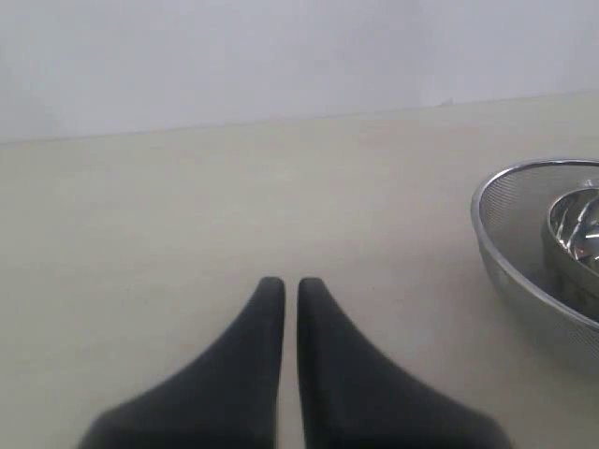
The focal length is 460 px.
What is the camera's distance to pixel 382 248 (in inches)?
15.96

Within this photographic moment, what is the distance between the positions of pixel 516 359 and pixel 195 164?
396mm

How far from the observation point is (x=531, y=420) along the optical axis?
0.27 m

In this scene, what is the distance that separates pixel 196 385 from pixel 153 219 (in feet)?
1.33

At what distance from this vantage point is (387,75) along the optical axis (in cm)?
66.0

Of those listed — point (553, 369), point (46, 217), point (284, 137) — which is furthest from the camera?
point (284, 137)

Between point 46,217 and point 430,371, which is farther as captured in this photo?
point 46,217

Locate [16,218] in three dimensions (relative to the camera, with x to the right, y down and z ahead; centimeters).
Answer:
(-28.1, 1.4, 46.5)

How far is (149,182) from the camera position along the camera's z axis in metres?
0.52

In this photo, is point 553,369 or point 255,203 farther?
point 255,203

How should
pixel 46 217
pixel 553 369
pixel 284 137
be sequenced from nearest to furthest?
1. pixel 553 369
2. pixel 46 217
3. pixel 284 137

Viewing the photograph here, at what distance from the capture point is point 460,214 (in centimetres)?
44.5

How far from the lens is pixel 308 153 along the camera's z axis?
0.57 m

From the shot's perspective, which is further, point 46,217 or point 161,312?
point 46,217

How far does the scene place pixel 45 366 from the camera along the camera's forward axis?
0.31 m

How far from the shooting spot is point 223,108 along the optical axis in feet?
2.12

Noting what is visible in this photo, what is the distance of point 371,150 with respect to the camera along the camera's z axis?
0.57 metres

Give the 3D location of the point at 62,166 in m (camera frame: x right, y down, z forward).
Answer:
(-0.284, -0.046, 0.561)

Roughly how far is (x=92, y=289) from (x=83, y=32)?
353 mm

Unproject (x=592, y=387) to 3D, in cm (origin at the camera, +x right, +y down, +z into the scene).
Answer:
(18.0, 11.2, 28.4)

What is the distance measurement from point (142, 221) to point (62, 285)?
99 millimetres

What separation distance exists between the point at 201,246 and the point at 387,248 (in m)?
0.17

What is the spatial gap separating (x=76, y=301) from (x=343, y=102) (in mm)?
449
